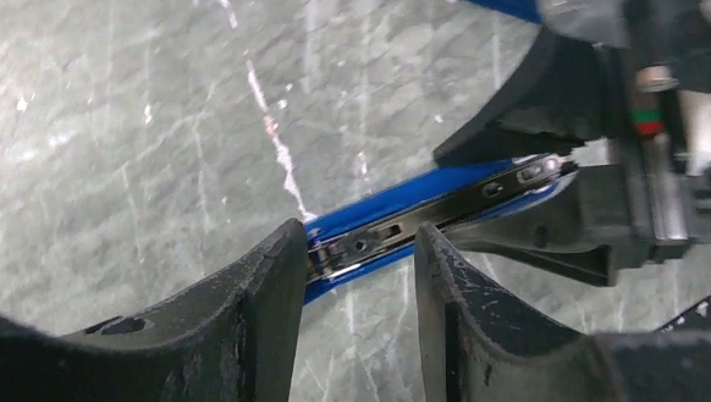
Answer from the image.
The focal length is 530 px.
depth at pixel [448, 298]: 9.0 cm
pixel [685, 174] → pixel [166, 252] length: 19.6 cm
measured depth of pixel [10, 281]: 21.3 cm
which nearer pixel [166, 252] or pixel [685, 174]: Pixel [685, 174]
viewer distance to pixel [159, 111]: 23.2 cm
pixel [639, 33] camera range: 9.8 cm
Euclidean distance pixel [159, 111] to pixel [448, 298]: 18.3 cm
